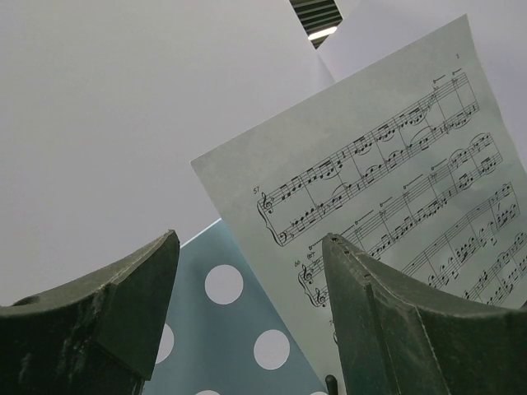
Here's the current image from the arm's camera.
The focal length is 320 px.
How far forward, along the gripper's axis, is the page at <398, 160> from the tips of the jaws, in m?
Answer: Roughly 0.073 metres
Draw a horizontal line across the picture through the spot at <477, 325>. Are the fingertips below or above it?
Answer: Above
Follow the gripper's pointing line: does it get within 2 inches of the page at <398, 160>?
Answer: No
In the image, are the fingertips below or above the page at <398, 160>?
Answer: Below
